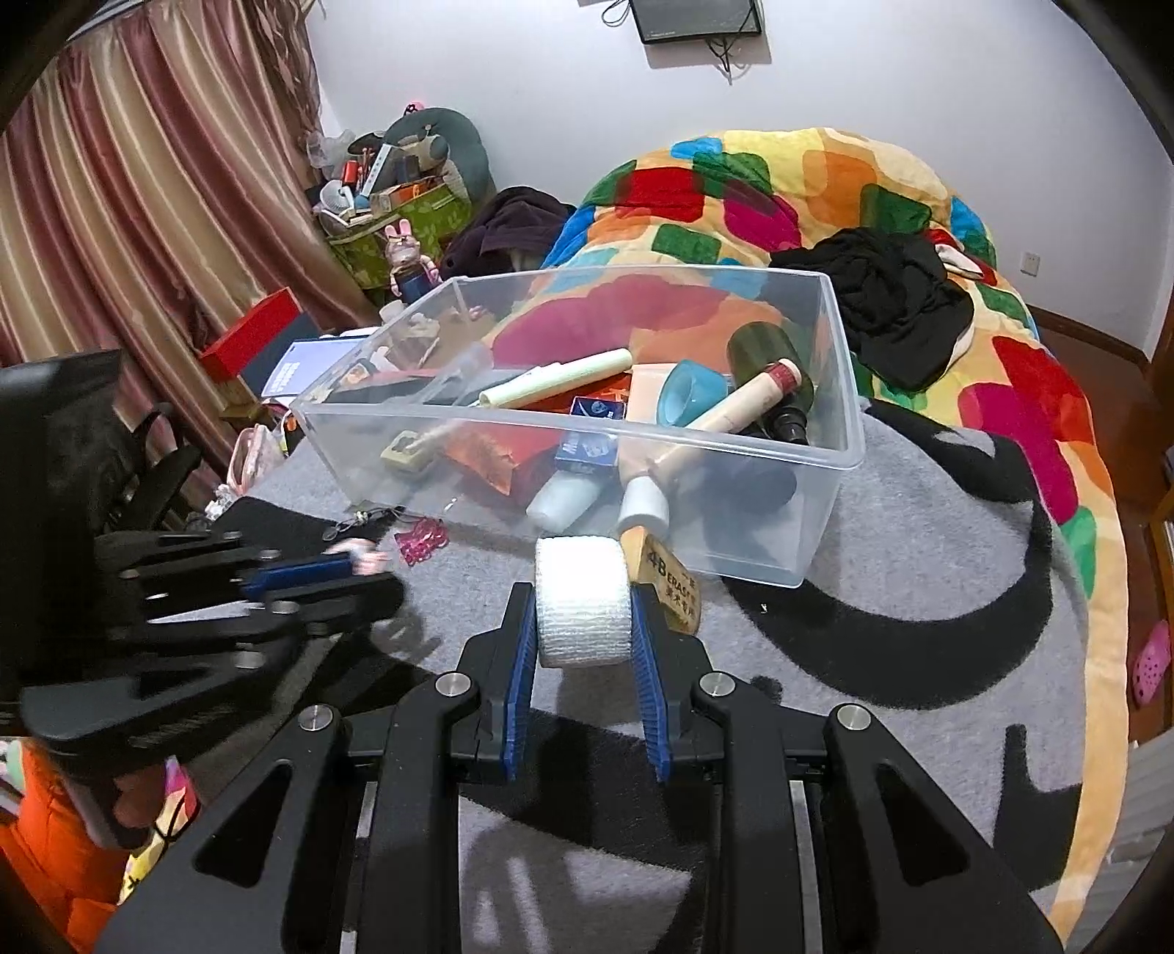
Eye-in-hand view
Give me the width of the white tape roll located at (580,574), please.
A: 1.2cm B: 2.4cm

B

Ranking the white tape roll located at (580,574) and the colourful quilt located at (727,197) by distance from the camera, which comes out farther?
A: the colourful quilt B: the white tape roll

A

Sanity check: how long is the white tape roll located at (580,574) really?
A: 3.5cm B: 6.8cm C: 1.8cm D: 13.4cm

A

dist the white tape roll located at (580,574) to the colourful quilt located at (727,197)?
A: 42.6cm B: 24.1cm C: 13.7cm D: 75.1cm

D

